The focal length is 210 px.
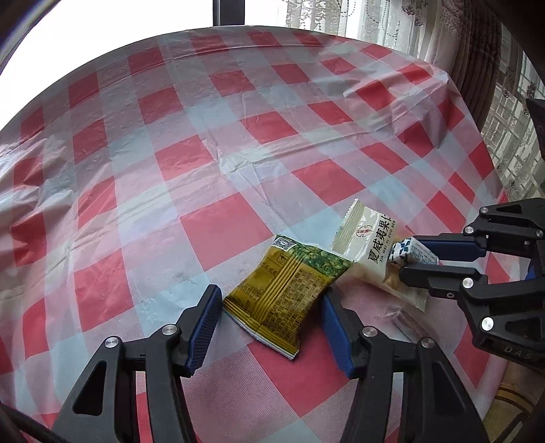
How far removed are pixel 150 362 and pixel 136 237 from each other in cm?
12.2

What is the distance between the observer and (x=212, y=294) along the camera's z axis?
0.107m

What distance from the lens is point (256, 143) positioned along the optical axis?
0.222 metres

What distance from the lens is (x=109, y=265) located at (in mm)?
131

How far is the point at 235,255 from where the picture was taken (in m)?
0.144

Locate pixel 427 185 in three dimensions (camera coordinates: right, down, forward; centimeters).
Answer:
(20.4, -6.5, 20.8)

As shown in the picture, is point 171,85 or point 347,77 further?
point 347,77

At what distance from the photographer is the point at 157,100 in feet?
0.712

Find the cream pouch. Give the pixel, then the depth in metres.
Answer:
(368, 252), 0.125 metres

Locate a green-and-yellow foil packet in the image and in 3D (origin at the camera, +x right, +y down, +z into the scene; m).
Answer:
[286,292], at (0.009, 0.030, 0.109)

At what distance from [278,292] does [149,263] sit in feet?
0.318

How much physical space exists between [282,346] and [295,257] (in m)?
0.050

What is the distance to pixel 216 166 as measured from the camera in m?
0.198

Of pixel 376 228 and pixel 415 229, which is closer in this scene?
pixel 376 228

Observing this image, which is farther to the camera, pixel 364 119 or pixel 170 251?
pixel 364 119

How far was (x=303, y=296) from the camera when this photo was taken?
107 mm

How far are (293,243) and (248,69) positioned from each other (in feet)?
1.022

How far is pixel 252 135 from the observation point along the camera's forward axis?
0.748 ft

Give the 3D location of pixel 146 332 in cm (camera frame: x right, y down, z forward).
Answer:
(-7.8, 6.1, 10.7)
